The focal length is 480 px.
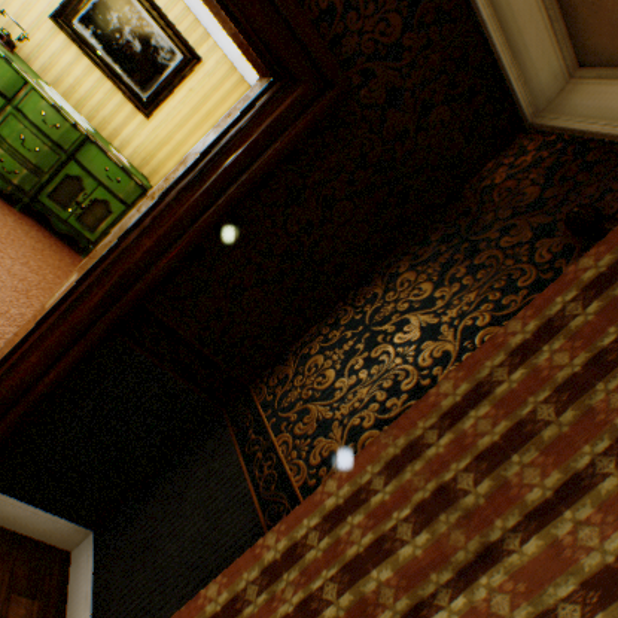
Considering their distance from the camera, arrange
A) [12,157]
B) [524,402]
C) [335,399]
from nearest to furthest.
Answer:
[524,402]
[335,399]
[12,157]

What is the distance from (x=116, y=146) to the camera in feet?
19.8

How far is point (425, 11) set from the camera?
6.05ft

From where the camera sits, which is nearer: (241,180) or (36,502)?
(241,180)

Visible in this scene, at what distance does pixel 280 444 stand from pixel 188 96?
5.48m

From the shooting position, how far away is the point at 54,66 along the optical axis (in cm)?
545

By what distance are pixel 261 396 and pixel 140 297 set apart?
72cm

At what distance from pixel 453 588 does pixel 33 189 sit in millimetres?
5603

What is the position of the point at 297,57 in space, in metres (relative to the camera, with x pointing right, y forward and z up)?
(-0.05, 1.71, 0.88)

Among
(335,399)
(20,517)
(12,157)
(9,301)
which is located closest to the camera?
(335,399)

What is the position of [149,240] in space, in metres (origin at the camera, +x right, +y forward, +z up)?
(-0.61, 1.80, 0.26)

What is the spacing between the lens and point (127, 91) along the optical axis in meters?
5.80

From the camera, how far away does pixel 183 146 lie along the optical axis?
6315 millimetres

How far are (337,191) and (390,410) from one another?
3.04 feet

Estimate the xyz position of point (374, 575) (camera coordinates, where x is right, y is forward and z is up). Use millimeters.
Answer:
(170, 1244, -709)

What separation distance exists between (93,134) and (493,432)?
534cm

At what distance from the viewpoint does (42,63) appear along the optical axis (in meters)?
5.40

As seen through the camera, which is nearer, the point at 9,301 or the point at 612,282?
the point at 612,282

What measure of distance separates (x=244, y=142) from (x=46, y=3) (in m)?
5.12

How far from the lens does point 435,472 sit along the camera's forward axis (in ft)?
4.35

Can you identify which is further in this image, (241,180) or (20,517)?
(20,517)

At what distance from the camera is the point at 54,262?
4923mm

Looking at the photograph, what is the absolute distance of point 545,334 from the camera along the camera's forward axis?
1390 millimetres
